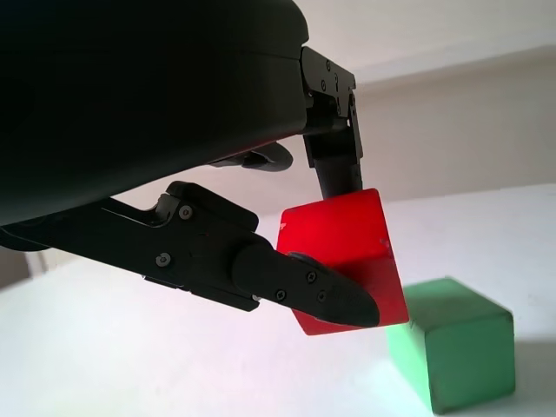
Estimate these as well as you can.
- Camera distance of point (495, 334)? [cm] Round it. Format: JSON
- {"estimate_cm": 16}
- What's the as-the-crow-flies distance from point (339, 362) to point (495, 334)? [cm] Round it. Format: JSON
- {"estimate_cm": 10}
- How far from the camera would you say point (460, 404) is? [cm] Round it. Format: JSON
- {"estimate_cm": 17}
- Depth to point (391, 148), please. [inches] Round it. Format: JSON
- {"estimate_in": 22}
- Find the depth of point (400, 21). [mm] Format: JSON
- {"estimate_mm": 531}
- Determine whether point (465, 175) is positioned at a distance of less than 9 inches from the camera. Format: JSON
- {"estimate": false}
